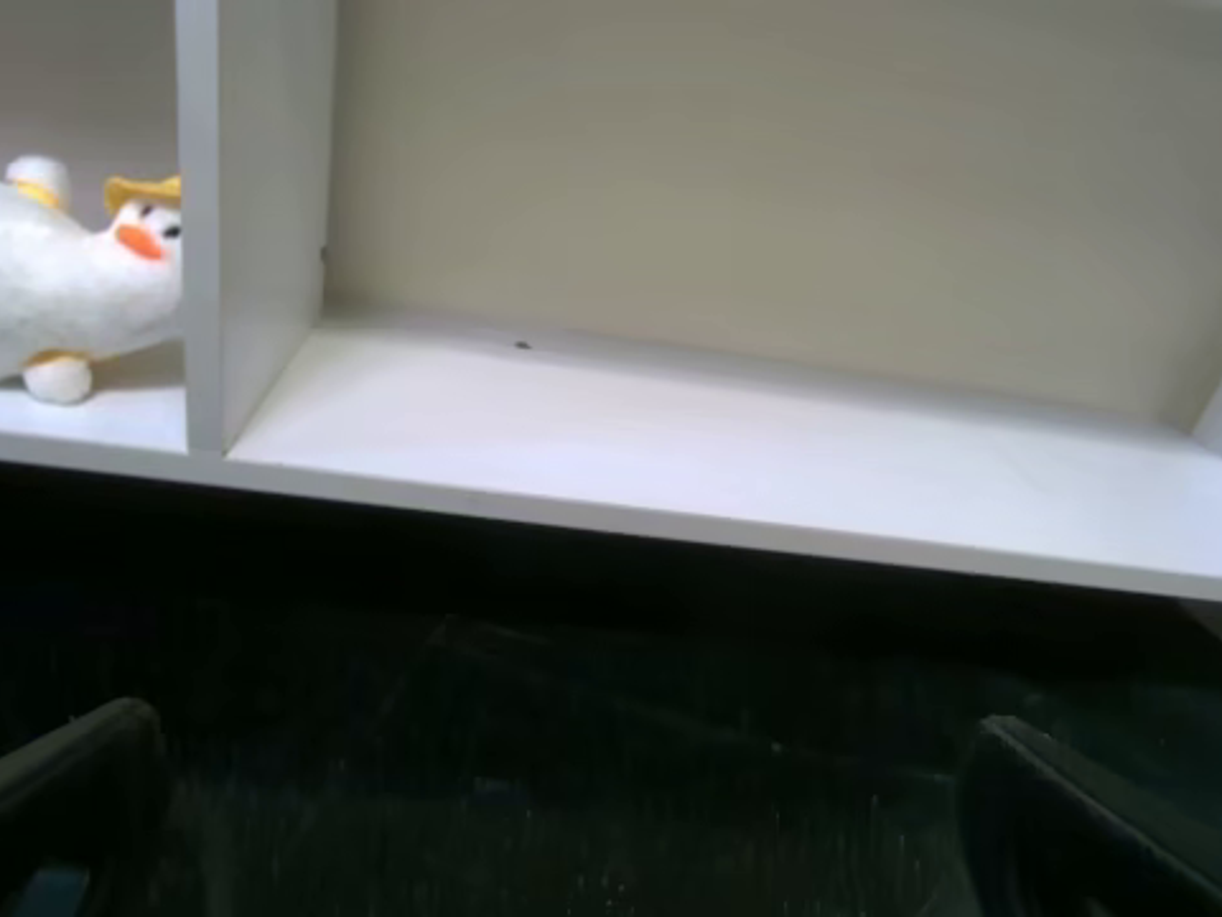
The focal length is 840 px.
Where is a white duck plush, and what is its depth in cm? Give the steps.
Location: (16, 294)
Endpoints: (5, 378), (37, 159)
Apparent span = sqrt((37 - 5)^2 + (378 - 159)^2) = 221 px
Physical span: about 8.4 cm
Depth = focal length * physical span / apparent span = 840 * 8.4 / 221 = 31.9 cm
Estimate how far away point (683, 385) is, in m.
0.448
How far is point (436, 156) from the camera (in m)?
0.446
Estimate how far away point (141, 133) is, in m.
0.417
